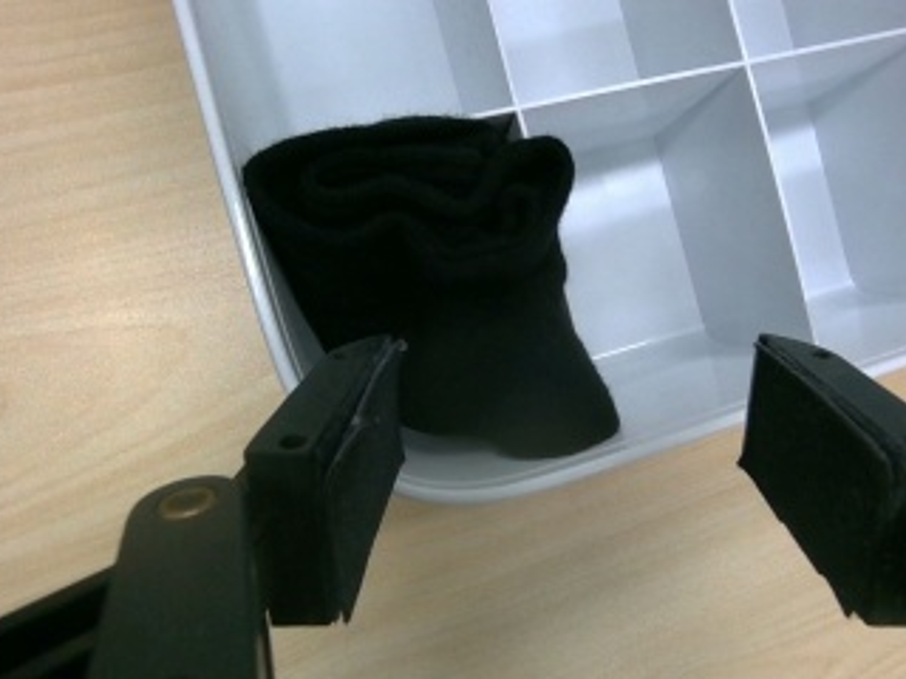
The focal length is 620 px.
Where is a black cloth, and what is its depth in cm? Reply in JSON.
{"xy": [409, 205], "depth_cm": 12.2}
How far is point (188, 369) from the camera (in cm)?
18.0
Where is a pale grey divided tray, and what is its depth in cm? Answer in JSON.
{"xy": [845, 193], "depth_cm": 21.8}
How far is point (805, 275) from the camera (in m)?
0.223
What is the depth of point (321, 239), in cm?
11.3
